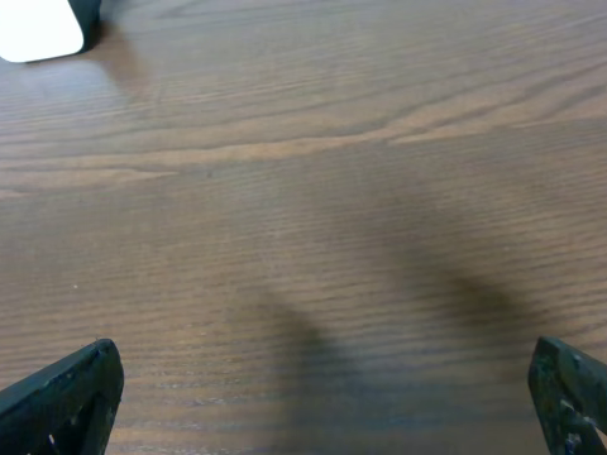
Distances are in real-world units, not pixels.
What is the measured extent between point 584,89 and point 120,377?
312 millimetres

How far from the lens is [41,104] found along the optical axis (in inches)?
14.04

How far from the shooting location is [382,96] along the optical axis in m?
0.291

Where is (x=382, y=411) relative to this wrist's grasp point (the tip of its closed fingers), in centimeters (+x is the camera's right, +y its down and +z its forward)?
(2.9, 4.0, 7.0)

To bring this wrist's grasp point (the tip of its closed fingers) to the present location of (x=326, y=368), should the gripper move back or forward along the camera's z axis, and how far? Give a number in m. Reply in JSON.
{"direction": "forward", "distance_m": 0.084}

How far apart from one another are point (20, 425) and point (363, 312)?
5.73 inches

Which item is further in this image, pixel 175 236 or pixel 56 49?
pixel 56 49

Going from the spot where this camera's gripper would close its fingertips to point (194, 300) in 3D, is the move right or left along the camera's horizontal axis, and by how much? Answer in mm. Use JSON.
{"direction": "left", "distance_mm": 59}

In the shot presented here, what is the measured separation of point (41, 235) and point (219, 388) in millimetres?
161

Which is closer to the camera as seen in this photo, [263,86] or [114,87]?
[263,86]

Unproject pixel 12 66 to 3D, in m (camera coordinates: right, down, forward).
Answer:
(-0.287, -0.159, 0.411)

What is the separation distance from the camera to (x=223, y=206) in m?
0.248

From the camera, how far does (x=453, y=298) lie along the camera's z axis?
7.44 inches

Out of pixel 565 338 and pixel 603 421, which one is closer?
pixel 603 421

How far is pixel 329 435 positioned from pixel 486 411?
0.063 m

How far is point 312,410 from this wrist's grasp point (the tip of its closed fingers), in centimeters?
8.5

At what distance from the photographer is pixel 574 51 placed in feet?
0.957

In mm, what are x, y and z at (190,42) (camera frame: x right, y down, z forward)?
(-106, -174, 387)

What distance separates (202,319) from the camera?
0.204 metres

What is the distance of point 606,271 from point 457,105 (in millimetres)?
141

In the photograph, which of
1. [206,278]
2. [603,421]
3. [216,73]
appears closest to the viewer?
[603,421]

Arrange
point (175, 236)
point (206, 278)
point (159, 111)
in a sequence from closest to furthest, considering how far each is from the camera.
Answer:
point (206, 278) < point (175, 236) < point (159, 111)

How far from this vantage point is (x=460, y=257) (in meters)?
0.202

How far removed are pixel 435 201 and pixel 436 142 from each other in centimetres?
4.9

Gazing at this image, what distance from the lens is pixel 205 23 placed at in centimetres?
40.7

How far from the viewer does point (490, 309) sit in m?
0.183

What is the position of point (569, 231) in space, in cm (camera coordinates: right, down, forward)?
(13.4, 0.2, 20.0)
